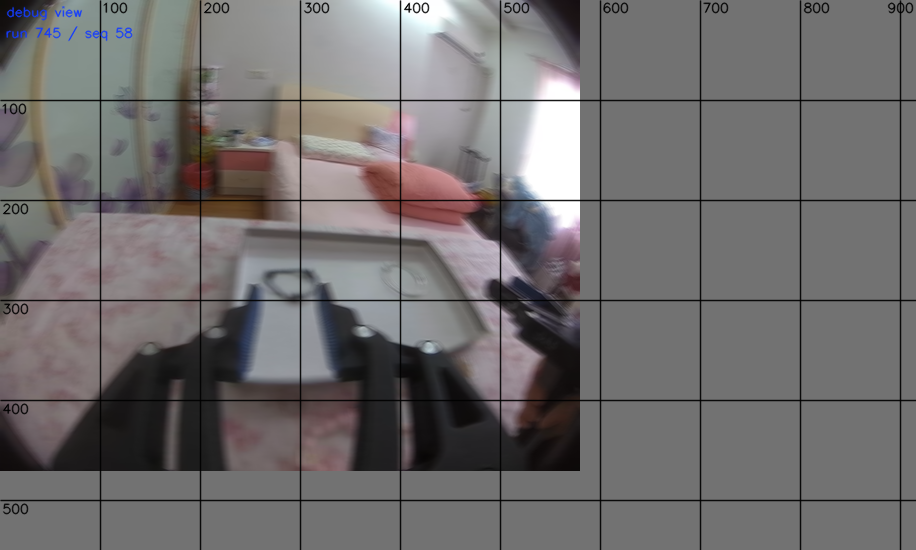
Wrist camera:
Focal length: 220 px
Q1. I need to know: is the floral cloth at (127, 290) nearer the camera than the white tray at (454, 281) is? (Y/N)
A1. Y.

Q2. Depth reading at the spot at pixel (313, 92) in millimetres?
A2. Approx. 1746 mm.

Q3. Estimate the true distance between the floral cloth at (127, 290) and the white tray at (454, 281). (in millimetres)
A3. Approx. 478 mm.

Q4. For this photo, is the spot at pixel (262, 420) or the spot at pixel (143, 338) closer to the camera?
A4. The spot at pixel (262, 420).

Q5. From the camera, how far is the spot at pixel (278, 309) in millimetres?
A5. Approx. 248 mm.

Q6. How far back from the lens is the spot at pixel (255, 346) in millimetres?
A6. Approx. 206 mm.

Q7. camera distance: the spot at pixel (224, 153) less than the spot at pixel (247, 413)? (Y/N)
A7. N.

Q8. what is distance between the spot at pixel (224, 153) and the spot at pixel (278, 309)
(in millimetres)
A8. Approx. 1767 mm.

